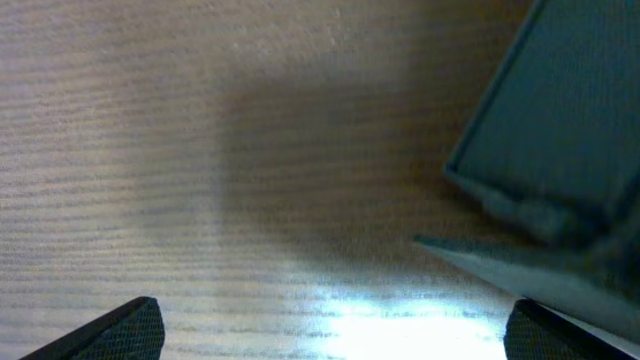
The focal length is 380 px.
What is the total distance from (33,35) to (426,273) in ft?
0.506

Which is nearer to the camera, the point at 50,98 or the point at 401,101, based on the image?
the point at 401,101

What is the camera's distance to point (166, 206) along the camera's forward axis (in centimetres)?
12.8

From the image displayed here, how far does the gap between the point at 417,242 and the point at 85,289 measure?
0.120m

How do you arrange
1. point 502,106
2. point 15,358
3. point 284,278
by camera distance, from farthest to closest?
point 15,358
point 284,278
point 502,106

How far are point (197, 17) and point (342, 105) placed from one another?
5.4 centimetres

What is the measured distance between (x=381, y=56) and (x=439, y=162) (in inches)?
1.40

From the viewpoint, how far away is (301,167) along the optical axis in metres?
0.118

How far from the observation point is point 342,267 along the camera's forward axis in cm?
11.9

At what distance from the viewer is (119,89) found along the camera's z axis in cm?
12.7

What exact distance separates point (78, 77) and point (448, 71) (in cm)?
12.2

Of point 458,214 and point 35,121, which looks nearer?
point 458,214

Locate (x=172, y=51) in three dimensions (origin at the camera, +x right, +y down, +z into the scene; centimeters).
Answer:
(-4.8, -4.2, 12.3)

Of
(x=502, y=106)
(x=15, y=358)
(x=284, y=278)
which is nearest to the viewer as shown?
(x=502, y=106)

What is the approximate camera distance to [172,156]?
12.6 cm

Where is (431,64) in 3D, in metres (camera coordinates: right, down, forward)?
(0.032, -0.033, 0.108)

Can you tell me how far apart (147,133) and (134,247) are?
0.132ft

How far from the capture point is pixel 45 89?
13.3 centimetres

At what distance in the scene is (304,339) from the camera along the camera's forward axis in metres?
0.123

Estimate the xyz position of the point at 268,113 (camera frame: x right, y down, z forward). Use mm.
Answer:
(-16, -21, 119)

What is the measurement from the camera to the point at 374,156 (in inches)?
4.47

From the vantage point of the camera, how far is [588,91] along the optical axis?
3.52 inches

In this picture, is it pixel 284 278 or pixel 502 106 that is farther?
pixel 284 278
